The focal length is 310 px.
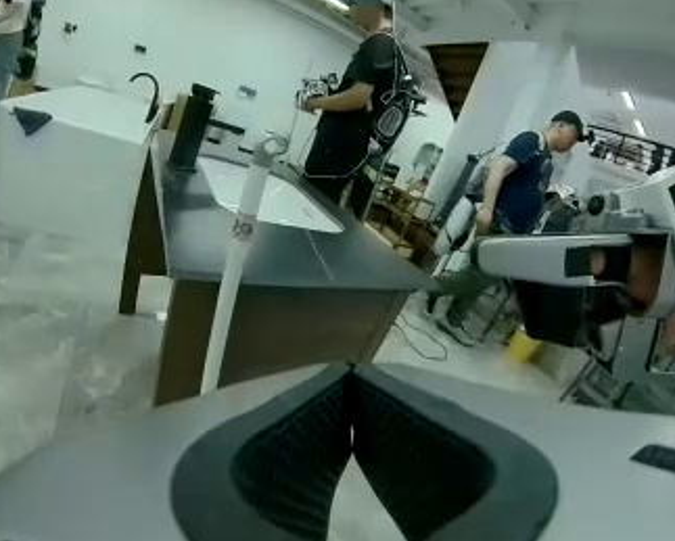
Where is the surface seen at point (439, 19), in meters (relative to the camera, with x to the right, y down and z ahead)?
(1.379, -3.290, 3.262)

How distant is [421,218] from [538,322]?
3232mm

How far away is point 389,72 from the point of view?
1.194m

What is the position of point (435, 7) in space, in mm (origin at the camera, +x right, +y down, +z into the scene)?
(1246, -3256, 3008)

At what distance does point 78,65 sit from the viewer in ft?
10.270

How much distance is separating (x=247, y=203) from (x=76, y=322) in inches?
44.80

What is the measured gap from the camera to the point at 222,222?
462mm

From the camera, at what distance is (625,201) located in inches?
7.62

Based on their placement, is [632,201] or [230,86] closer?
[632,201]

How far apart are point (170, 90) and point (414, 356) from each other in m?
4.783

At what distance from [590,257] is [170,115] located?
15.426 feet

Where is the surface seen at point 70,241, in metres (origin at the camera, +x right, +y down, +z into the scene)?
(-1.313, -0.093, 1.295)

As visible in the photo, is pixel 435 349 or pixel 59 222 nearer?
pixel 59 222

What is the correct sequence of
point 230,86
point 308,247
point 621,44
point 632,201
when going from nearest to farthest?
point 632,201, point 308,247, point 621,44, point 230,86

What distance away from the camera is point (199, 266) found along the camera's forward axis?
0.341 metres

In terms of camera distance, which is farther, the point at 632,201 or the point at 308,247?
the point at 308,247

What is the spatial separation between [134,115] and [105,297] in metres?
1.262

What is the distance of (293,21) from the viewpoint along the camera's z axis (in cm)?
400.1

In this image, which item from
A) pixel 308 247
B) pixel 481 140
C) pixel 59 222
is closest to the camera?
pixel 308 247

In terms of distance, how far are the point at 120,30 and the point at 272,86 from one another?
8.129 feet

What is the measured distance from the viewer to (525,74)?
2690 mm

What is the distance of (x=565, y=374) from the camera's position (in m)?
2.139

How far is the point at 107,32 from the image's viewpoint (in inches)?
121.05
